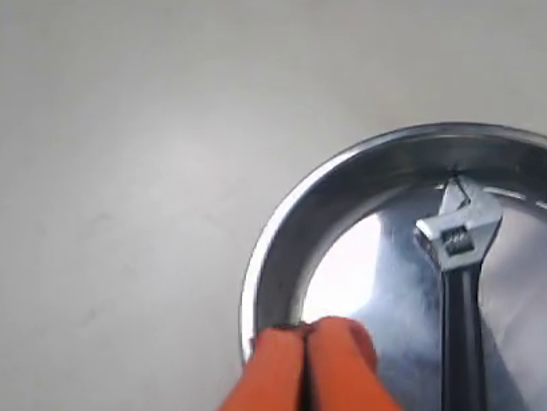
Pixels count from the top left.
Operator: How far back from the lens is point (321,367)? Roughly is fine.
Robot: 10 cm.
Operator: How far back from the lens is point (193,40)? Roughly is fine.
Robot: 49 cm.
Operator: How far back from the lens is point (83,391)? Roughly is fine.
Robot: 36 cm.
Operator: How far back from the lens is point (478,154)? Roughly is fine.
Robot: 37 cm.
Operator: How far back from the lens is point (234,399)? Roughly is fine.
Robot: 9 cm.
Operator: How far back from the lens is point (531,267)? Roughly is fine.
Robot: 36 cm.
